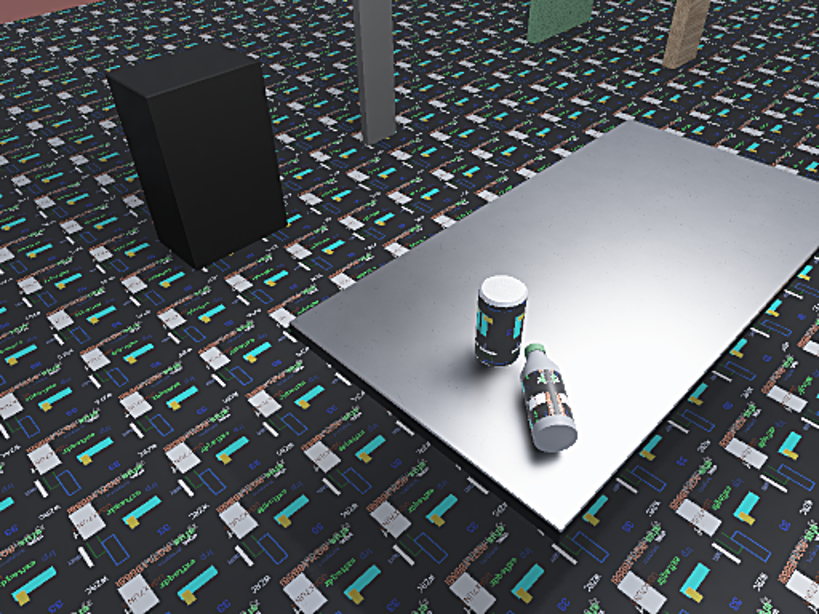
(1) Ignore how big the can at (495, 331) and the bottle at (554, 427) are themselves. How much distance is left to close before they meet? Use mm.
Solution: 9 mm
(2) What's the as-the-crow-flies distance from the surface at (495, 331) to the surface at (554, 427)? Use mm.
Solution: 162 mm
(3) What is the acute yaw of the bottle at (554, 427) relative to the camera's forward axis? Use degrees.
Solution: 1 degree
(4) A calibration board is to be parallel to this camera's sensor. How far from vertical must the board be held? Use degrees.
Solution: 41 degrees
